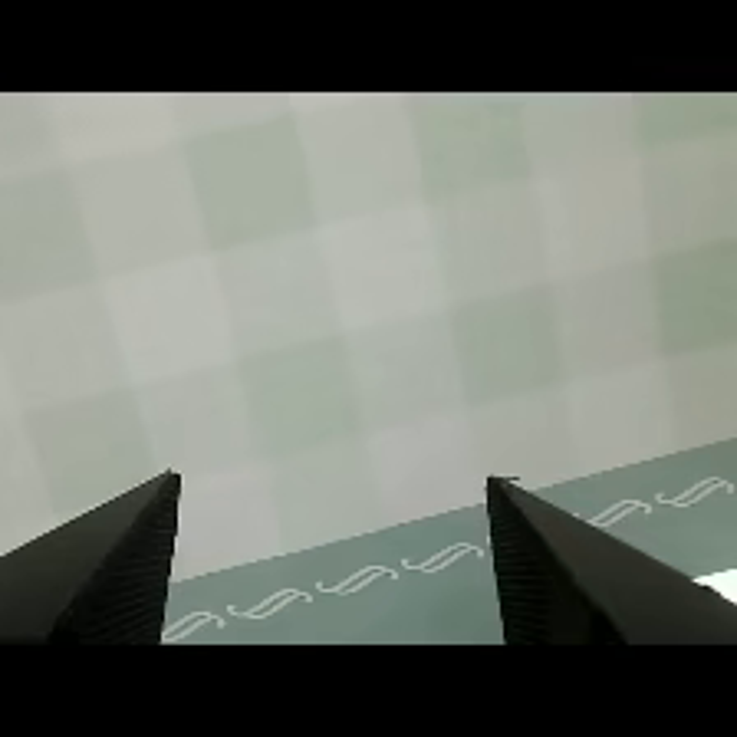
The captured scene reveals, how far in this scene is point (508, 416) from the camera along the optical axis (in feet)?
0.972

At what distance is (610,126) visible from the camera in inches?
10.80

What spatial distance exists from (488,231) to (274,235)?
7.5 cm

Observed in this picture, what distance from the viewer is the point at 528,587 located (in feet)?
0.338

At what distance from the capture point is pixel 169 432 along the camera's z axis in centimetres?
28.3

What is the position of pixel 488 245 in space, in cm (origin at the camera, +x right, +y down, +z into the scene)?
(5.1, -4.8, 28.0)

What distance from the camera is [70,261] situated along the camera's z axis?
266mm

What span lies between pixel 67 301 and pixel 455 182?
0.139m

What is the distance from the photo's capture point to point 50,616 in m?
0.074

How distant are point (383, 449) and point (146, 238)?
11.3 centimetres

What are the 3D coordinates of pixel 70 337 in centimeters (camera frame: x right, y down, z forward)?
(-9.4, -1.5, 27.2)

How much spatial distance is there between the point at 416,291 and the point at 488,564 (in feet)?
0.368

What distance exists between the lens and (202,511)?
0.957 feet

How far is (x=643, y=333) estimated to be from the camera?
0.967 ft

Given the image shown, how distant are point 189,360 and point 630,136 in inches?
6.81

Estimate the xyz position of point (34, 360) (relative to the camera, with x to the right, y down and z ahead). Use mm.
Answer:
(-106, -7, 272)

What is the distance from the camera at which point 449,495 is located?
0.301 m

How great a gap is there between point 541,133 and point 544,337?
72 millimetres
